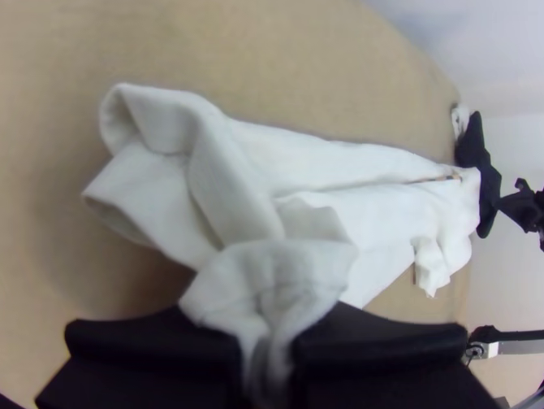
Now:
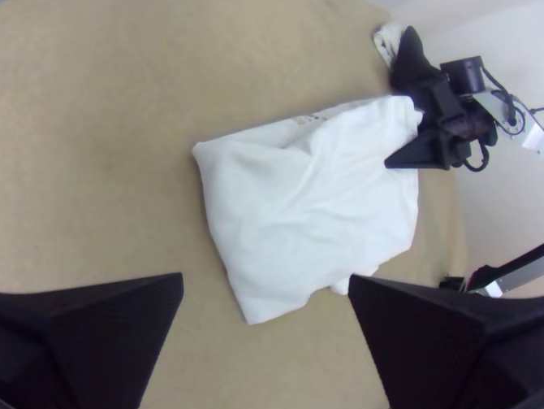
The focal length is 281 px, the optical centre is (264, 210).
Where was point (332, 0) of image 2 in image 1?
[433, 71]
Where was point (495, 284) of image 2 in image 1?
[496, 345]
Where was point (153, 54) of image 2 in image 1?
[347, 61]
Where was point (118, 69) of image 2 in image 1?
[326, 59]
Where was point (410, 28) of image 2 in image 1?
[477, 113]
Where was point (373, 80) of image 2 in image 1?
[446, 147]
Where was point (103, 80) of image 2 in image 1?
[316, 60]
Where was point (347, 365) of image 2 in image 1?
hidden
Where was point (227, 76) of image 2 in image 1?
[382, 106]
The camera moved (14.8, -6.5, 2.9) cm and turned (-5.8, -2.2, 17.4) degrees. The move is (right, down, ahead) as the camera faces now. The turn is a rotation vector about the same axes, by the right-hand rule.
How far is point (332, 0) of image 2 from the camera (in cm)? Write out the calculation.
Match in image 1: (433, 71)
Lens distortion: too large to triangulate
Depth ≈ 39.9 cm
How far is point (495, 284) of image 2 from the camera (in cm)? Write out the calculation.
Match in image 1: (496, 345)
Lens distortion: too large to triangulate
Depth ≈ 41.5 cm
